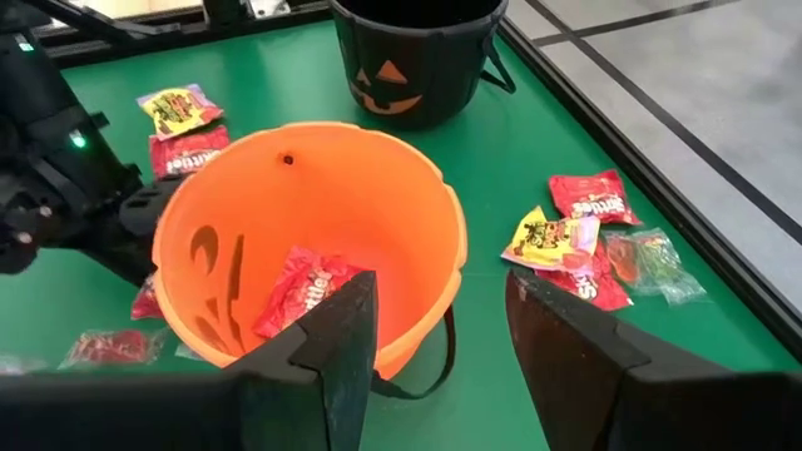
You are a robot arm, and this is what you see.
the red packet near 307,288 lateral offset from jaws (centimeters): left by 9
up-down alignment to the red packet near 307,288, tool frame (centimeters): down by 12
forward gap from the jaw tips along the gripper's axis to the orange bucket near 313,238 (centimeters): 23
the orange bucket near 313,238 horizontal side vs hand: left
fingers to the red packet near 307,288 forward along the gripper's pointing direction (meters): 0.21
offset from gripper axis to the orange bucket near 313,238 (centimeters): left by 9 / down by 8
